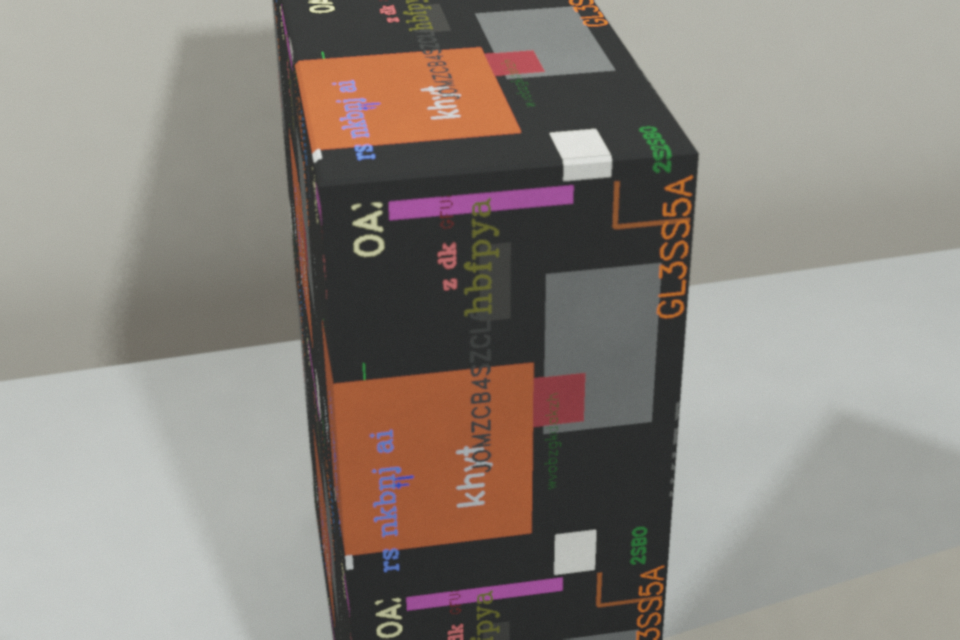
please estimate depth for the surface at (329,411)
12.3 inches
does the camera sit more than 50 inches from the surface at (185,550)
No
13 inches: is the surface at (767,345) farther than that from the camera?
Yes
